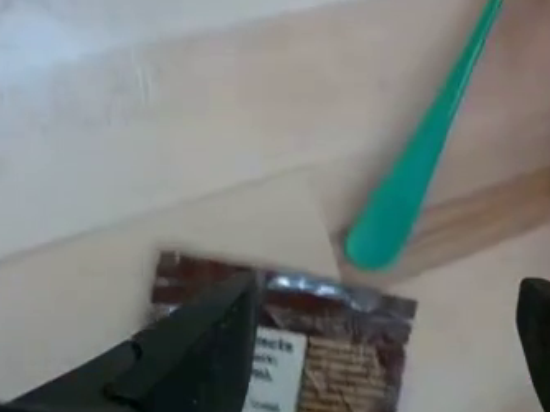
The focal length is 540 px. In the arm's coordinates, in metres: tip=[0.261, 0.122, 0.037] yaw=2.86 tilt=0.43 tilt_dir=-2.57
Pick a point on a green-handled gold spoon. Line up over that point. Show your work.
Green-handled gold spoon: pixel (382, 228)
Where the gripper would land: (324, 261)
Offset right in the image ≈ 0.017 m
Offset up in the image ≈ 0.010 m
Image right, in the arm's axes = (cos(yaw), sin(yaw)) = (cos(2.86), sin(2.86)) = (-0.961, 0.278)
Image up, in the arm's axes = (-sin(yaw), cos(yaw)) = (-0.278, -0.961)
Move = offset right × image right + offset up × image up = 0.017 × (-0.961, 0.278) + 0.010 × (-0.278, -0.961) = (-0.019, -0.005) m
New position = tip + move = (0.261, 0.122) + (-0.019, -0.005) = (0.242, 0.117) m
Length of the move = √((-0.019)² + (-0.005)²) = 0.01965 m
Lined up before the move (within 0.02 m)? 0.01965 < 0.02, so yes
